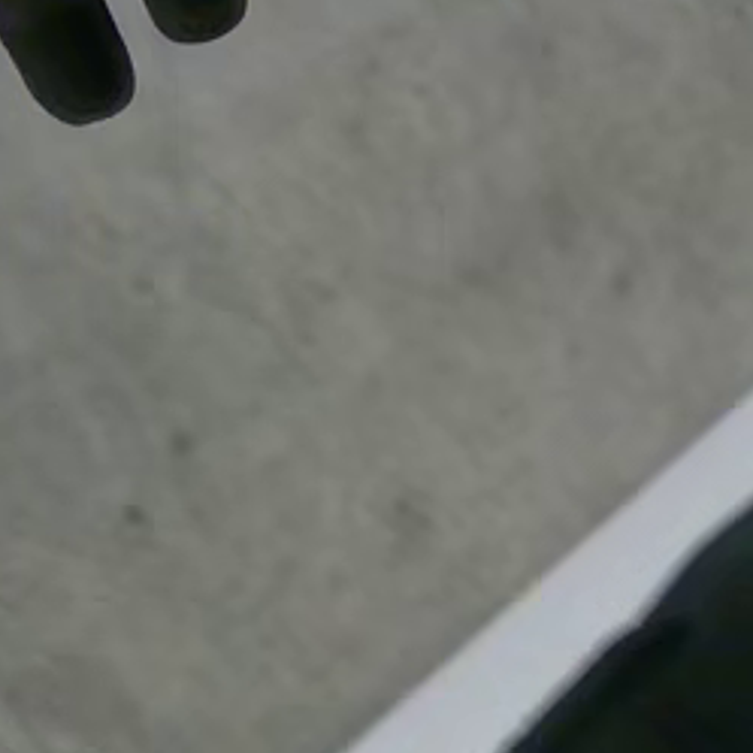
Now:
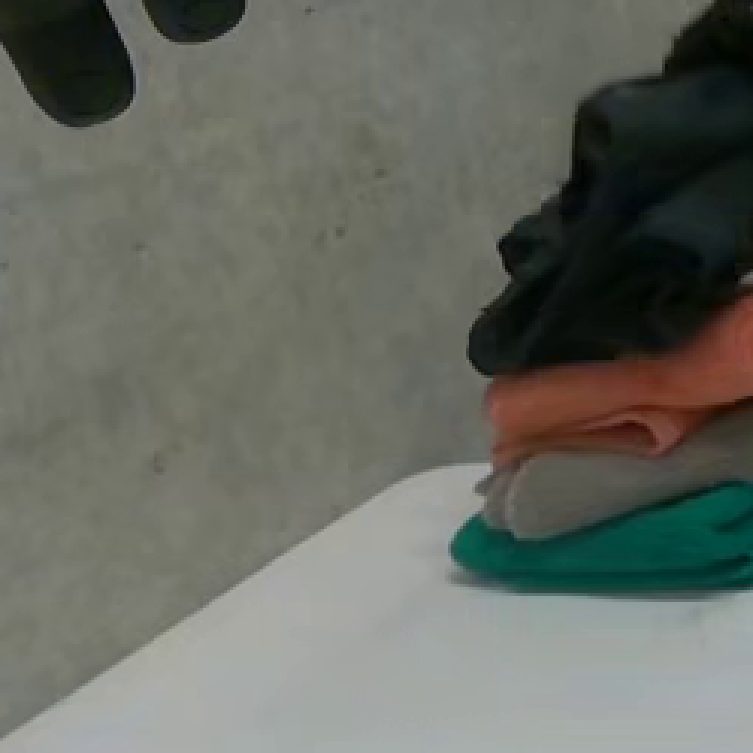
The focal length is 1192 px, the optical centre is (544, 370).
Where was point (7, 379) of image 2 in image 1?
[449, 210]
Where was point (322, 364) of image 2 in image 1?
out of view
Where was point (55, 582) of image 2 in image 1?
[546, 420]
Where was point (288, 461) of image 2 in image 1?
out of view
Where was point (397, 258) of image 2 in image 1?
out of view
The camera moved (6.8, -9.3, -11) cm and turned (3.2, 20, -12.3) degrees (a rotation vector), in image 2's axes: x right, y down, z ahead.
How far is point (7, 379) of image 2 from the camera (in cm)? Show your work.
Same point in image 1: (449, 210)
Lens distortion: small
With the camera's turn undone = (449, 210) rotated by (-3.2, -20, 12.3) degrees = (39, 201)
Parallax in y = 201 - 379 = -178 px
Pixels from centre = 201 - 370 = -169 px
Depth = (focal length · move down - pixels from centre · move ahead) / parallax = (1192 · (-9.3) - (-169) · (-11)) / (-178) = (-11085.6 - 1859) / (-178) = -12944.6 / (-178) = 72.7 cm
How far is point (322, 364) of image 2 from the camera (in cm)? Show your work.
Same point in image 1: out of view, so can't triangulate
Depth by eye ≈ 93.5 cm
